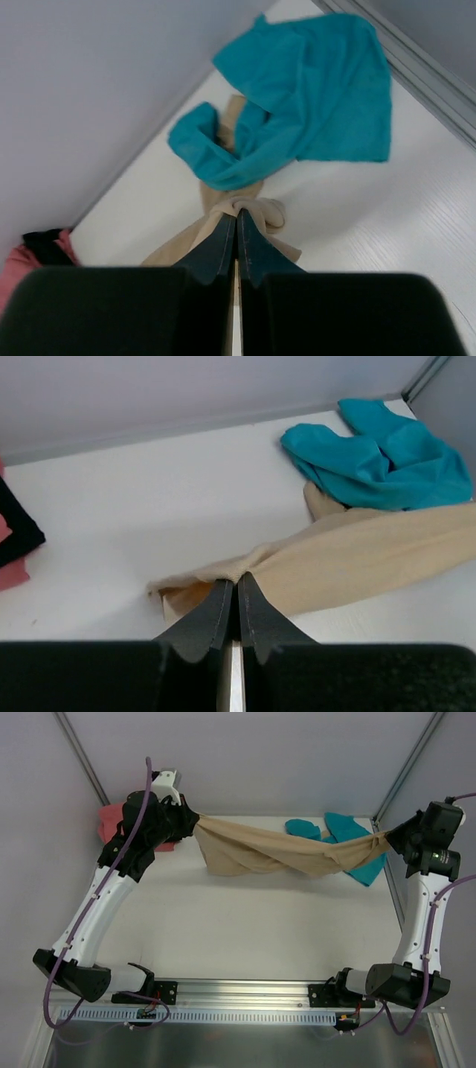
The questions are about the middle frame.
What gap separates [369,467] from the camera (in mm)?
610

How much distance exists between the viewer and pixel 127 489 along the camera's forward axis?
0.58m

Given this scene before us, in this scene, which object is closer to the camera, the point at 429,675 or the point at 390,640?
the point at 429,675

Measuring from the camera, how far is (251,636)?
0.08m

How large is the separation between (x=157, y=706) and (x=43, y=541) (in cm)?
52.5

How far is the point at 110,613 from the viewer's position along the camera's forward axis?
491 mm

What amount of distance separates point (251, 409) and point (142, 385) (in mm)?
232

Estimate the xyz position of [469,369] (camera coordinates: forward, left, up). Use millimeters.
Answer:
(751, -497, 353)

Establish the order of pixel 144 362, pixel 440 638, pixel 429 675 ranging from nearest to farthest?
pixel 429 675, pixel 144 362, pixel 440 638

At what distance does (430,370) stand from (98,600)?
33.60 inches

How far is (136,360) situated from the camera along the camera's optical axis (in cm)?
51.4

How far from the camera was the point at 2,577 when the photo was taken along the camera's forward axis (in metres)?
0.46

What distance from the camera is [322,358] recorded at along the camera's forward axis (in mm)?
659

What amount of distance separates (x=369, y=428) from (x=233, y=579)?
70.2cm

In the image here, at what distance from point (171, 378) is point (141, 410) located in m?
0.08

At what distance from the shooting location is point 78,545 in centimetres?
52.2

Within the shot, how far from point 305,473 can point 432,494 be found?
0.849 feet

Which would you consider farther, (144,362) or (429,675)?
(144,362)

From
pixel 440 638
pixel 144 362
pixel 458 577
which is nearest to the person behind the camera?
pixel 144 362

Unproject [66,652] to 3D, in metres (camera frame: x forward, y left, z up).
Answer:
(0.033, 0.016, -0.011)

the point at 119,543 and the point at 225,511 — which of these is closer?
the point at 119,543

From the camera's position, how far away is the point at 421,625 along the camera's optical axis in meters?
0.59

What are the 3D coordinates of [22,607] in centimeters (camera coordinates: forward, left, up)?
(47.1, 28.7, -9.8)
